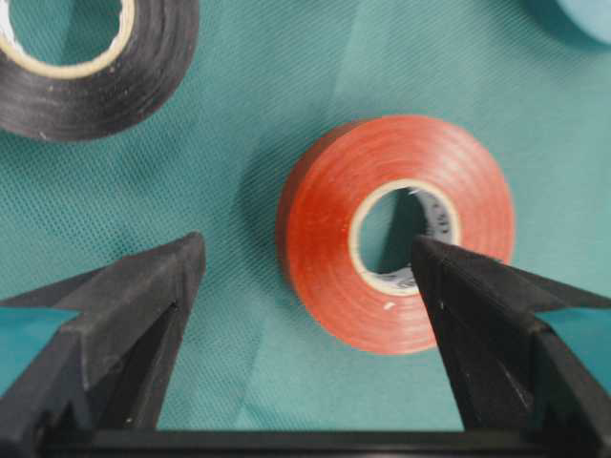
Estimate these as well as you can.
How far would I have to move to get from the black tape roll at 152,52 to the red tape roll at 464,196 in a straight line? Just about 10.1 centimetres.
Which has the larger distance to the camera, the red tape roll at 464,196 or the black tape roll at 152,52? The red tape roll is deeper.
